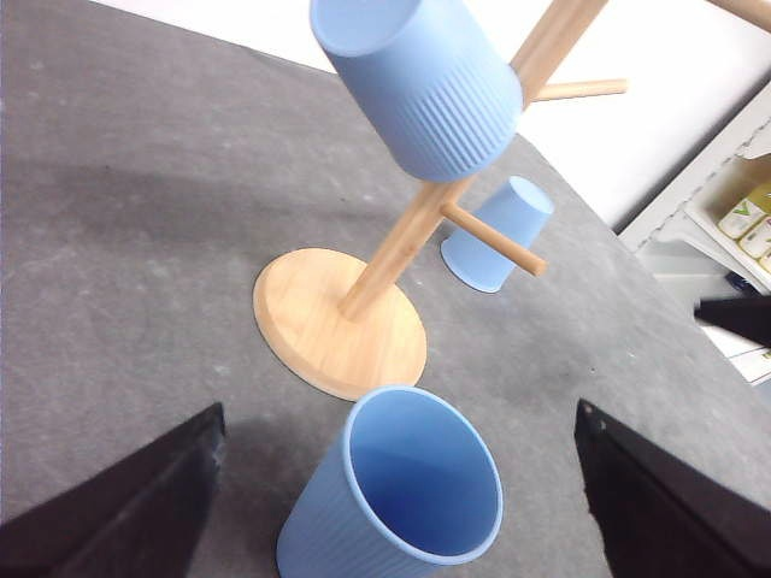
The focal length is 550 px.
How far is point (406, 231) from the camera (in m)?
0.383
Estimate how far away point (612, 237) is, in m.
0.979
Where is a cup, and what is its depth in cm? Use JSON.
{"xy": [402, 499], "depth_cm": 30.9}
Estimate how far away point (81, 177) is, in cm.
41.1
